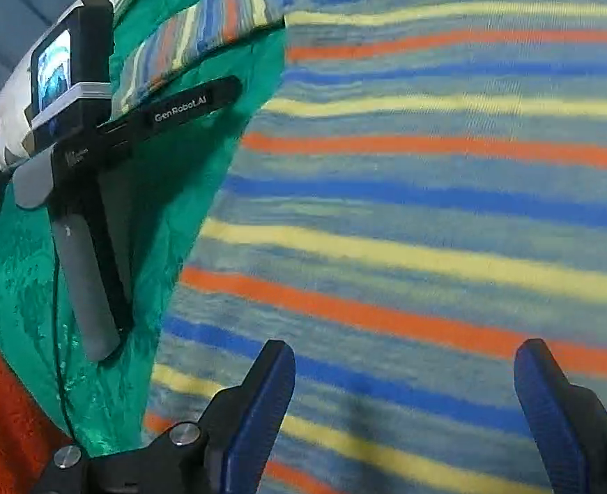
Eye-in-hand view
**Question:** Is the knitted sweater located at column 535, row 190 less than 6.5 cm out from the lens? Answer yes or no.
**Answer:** no

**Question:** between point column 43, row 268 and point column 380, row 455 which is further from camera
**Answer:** point column 43, row 268

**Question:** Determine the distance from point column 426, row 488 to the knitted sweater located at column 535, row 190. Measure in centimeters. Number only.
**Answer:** 11.5

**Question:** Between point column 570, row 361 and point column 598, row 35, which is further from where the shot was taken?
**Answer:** point column 598, row 35

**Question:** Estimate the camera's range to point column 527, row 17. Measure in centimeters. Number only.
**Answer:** 17.8

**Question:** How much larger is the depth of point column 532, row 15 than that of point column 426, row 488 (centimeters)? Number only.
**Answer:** 5.4

